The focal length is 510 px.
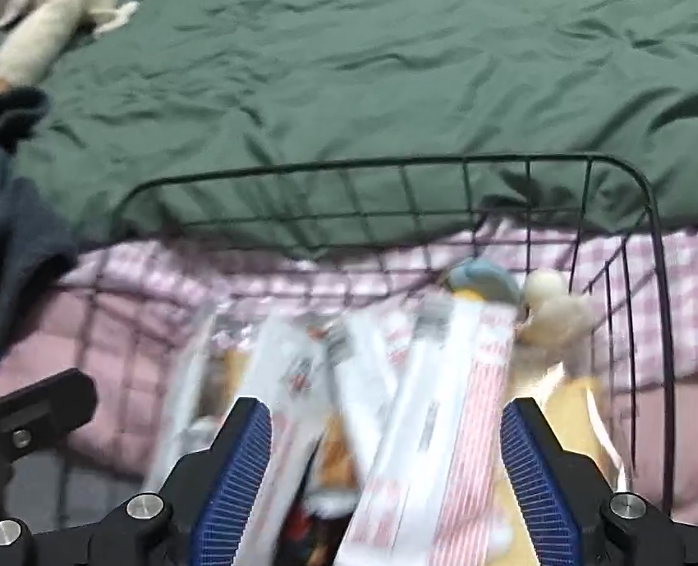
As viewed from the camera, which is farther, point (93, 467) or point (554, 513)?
point (93, 467)

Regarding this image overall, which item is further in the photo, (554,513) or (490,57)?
(490,57)

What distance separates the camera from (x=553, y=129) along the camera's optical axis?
34.8cm

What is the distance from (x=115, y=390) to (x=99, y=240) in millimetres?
141

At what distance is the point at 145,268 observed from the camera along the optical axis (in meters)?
0.388

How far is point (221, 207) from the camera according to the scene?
0.383m

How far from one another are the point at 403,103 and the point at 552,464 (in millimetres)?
380

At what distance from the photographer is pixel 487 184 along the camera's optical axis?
0.341m

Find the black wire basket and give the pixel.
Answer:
[656,293]

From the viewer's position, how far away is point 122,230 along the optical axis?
16.00 inches

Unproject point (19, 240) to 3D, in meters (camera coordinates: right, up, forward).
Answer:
(-0.315, 0.037, 0.404)

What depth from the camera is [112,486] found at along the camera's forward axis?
343 millimetres

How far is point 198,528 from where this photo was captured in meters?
0.074

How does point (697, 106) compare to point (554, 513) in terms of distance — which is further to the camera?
point (697, 106)

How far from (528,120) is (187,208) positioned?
0.279 m

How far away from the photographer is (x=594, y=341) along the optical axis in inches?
11.53

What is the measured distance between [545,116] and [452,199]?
109 mm

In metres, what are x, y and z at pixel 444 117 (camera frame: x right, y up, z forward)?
(0.077, 0.135, 0.389)
